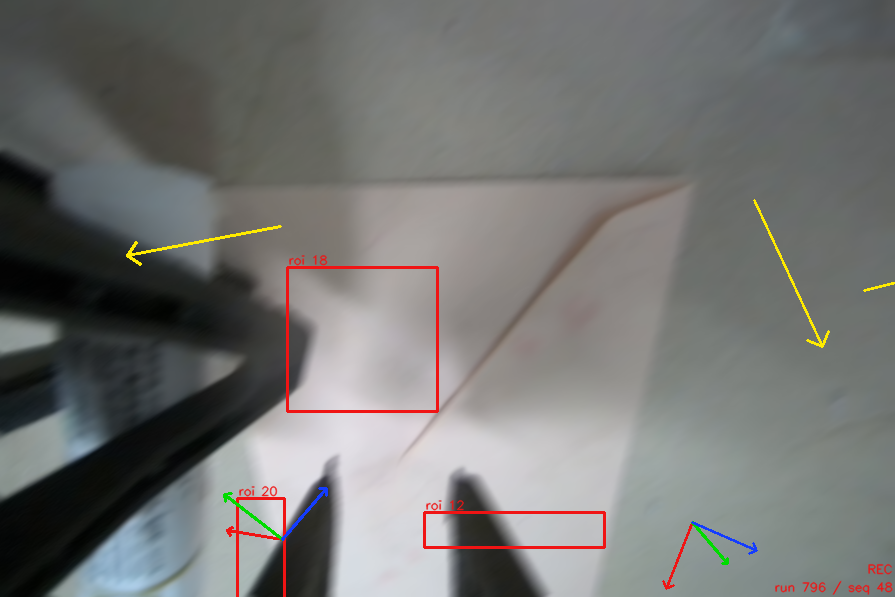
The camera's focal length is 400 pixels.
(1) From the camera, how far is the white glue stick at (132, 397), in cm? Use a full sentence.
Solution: The white glue stick at (132, 397) is at a depth of 6.7 centimetres.
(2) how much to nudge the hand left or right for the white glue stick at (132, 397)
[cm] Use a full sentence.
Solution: The horizontal offset in the image from the tool tip to the white glue stick at (132, 397) is 4.3 centimetres to the left.
